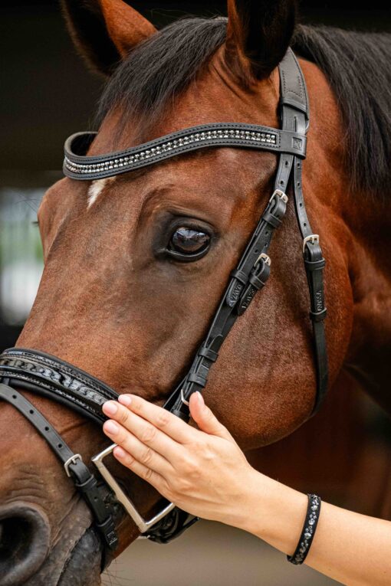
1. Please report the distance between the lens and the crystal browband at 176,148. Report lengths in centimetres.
108.3
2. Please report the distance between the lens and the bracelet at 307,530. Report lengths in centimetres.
98.7
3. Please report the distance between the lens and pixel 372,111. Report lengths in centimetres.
123.5
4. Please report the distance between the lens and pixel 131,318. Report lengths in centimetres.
104.1
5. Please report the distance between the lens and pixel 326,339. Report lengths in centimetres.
116.2
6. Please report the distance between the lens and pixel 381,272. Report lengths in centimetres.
127.4
